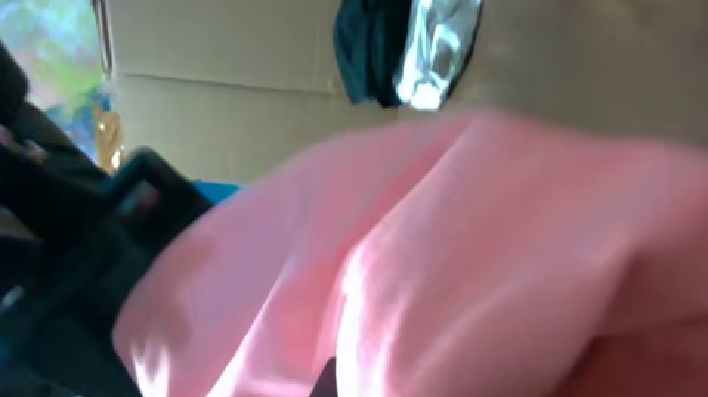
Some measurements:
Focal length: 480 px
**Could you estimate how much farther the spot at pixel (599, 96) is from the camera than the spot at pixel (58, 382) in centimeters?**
9.7

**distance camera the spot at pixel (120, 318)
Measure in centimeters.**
15.6

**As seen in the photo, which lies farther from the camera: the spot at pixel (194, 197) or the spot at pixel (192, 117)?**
spot at pixel (192, 117)

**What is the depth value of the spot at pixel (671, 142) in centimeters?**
19.1

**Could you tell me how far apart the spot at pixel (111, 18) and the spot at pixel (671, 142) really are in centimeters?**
96.6

